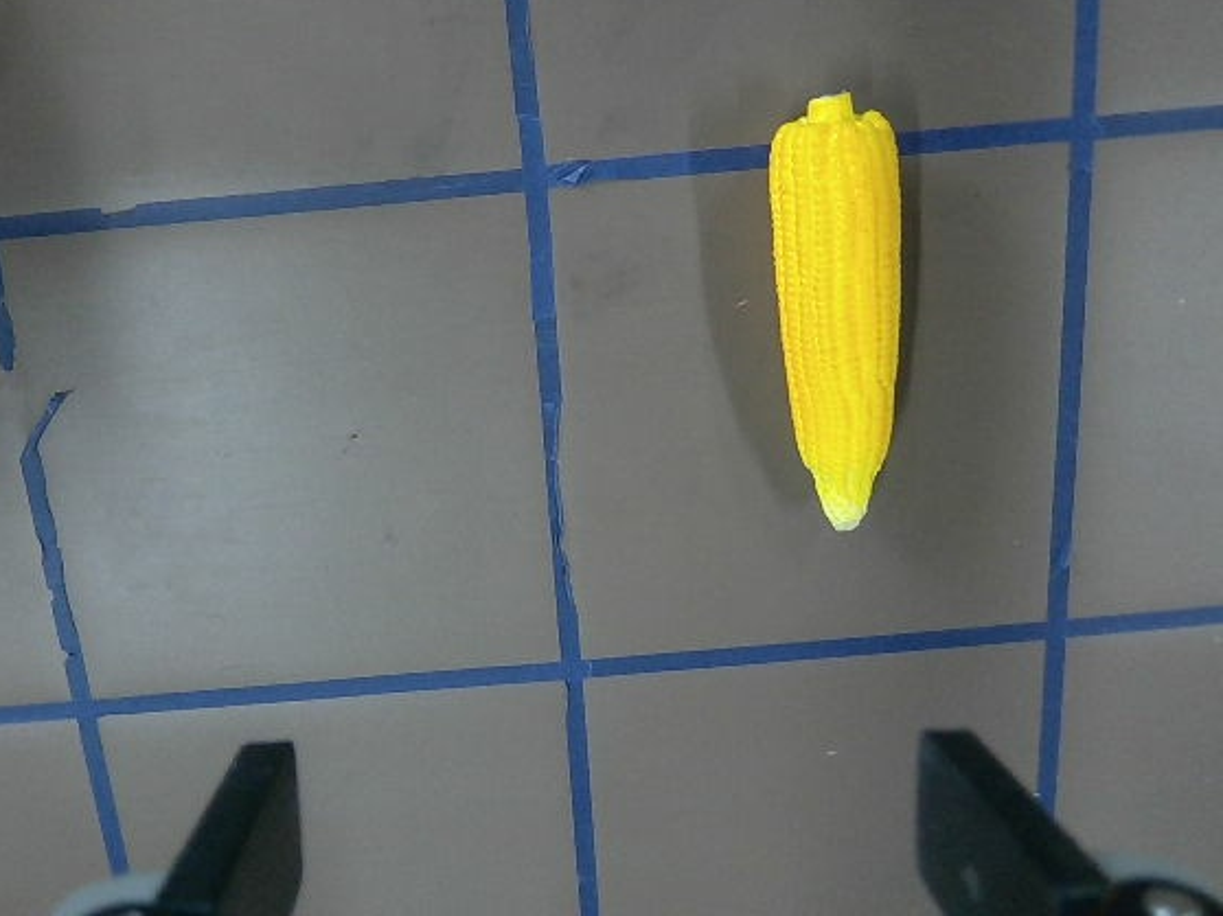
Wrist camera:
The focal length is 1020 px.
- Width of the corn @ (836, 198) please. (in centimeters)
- 5 cm
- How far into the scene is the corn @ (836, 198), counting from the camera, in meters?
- 0.40 m
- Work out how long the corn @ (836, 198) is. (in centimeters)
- 19 cm
